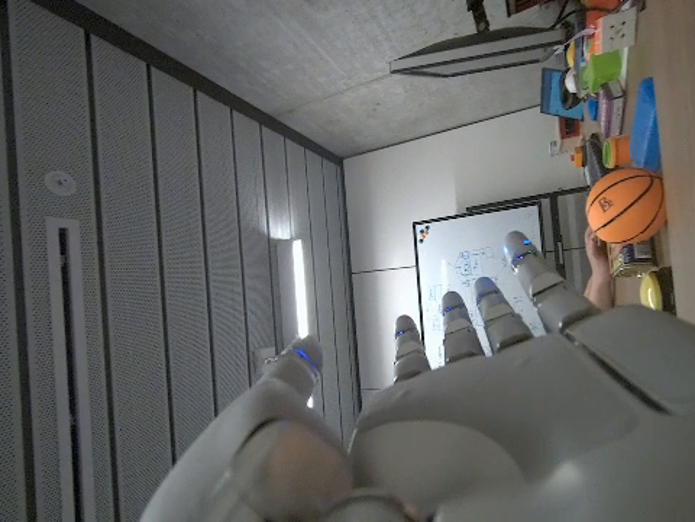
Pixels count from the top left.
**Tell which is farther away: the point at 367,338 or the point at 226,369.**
point at 367,338

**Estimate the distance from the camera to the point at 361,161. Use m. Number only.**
2.45

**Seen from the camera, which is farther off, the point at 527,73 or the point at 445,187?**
point at 445,187

